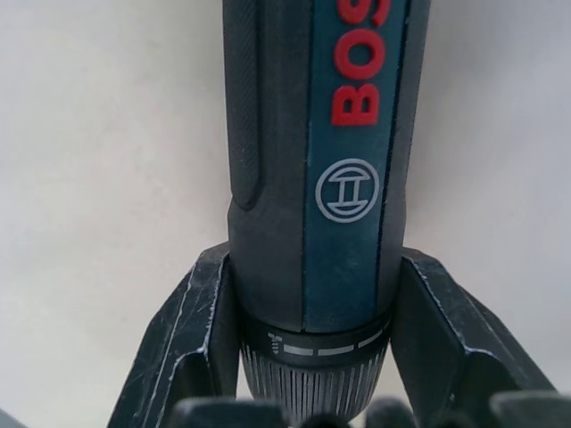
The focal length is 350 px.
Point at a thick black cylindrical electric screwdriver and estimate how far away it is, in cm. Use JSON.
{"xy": [324, 71], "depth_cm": 5.6}
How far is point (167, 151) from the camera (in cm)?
9.3
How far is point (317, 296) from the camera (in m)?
0.069
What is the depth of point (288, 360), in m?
0.076
